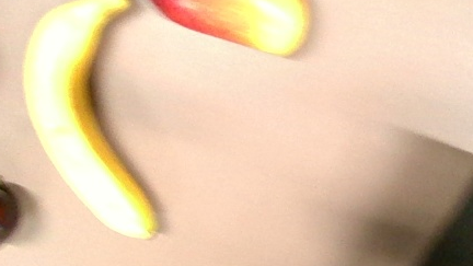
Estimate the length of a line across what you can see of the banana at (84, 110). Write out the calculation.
True span ≈ 16.0 cm
Opposite edges: (72, 2), (97, 216)
Apparent span = √((97 - 72)² + (216 - 2)²) = 215 px
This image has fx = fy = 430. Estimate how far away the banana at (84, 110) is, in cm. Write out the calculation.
Distance from the camera = focal length × true span / apparent span = 430 × 16.0 / 215 = 32.0 cm
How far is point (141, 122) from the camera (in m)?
0.343
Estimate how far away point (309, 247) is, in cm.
35.7
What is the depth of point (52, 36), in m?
0.298
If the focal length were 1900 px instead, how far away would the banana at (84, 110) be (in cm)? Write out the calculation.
Distance from the camera = focal length × true span / apparent span = 1900 × 16.0 / 215 = 141.4 cm
